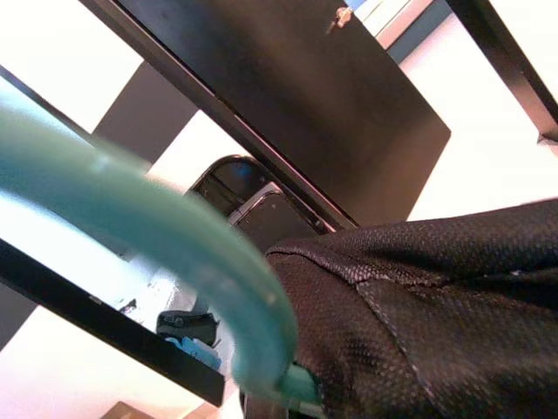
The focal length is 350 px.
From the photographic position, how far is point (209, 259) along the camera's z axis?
0.055 metres

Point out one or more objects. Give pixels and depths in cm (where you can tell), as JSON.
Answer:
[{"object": "hook", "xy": [174, 236], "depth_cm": 5.3}, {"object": "black fabric", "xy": [418, 322]}]

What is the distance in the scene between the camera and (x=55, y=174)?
7.0cm

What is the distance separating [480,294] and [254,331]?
0.148 feet

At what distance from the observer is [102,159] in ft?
0.210

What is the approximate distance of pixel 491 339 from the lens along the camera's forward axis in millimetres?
67

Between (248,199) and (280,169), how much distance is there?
0.483ft

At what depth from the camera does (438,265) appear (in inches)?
2.75

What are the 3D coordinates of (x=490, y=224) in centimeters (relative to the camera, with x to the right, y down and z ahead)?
(4.2, 0.5, 6.8)

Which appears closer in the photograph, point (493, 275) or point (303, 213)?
point (493, 275)

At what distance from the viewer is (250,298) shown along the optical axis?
0.061 m

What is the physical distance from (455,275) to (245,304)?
1.67 inches

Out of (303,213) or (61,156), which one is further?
(303,213)

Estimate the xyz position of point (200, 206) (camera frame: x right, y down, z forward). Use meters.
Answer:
(-0.013, 0.001, 0.059)

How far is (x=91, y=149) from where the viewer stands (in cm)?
8.0

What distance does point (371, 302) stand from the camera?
68 mm

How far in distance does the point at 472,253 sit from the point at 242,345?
0.160 feet
